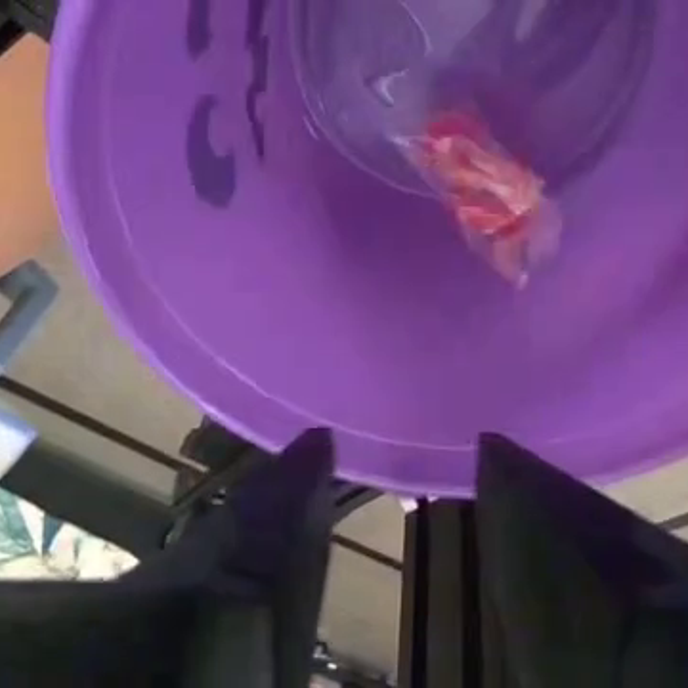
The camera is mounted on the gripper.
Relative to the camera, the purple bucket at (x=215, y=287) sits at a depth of 162mm.
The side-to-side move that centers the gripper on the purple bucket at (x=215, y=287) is 46mm to the left.
